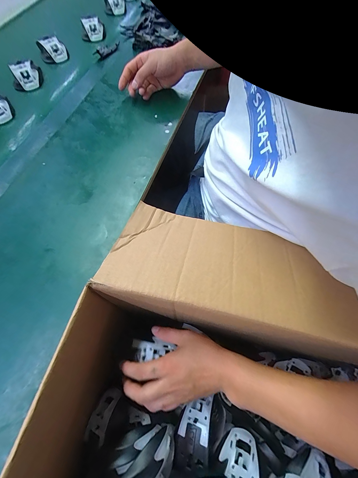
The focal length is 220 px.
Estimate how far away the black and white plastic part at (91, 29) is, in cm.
63.8
